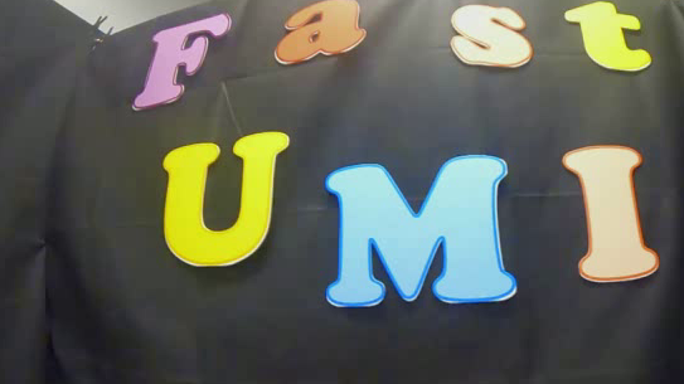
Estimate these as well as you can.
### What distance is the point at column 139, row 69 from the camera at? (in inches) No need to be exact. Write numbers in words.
forty-two inches

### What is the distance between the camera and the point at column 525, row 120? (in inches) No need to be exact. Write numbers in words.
thirty inches

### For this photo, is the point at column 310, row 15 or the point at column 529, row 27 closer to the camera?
the point at column 529, row 27

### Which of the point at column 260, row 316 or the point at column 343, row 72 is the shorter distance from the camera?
the point at column 260, row 316

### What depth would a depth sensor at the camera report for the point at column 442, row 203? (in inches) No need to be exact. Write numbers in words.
twenty-nine inches

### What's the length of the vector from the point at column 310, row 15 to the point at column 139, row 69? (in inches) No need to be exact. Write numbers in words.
twenty-one inches

